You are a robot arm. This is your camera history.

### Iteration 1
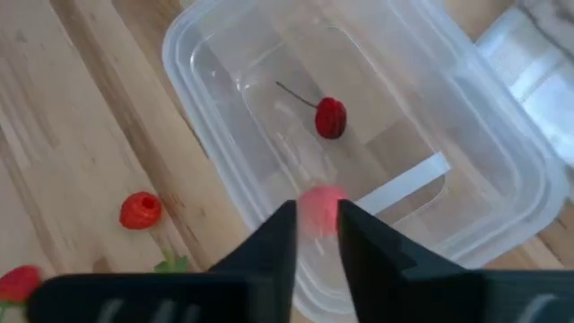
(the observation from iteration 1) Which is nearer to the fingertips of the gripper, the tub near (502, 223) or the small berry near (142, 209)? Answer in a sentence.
Measured against the tub near (502, 223) and the small berry near (142, 209), the gripper tips sit closer to the tub.

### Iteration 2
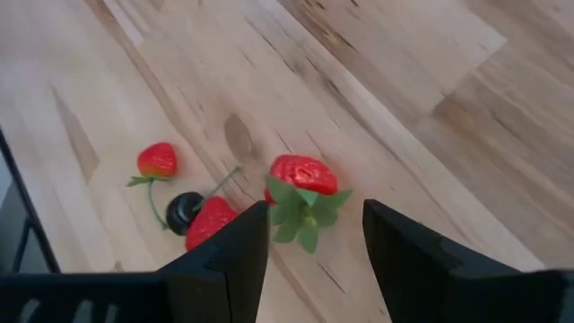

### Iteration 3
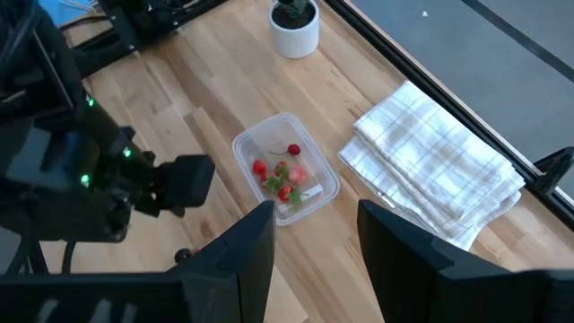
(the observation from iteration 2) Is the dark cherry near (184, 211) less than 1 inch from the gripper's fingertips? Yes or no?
no
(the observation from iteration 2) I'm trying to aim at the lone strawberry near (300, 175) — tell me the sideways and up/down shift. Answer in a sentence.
To face the lone strawberry near (300, 175) head-on, the hand should translate 0.3 inches left and 0.4 inches up.
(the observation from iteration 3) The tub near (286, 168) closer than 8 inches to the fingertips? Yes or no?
no
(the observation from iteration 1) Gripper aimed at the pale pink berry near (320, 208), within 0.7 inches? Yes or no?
no
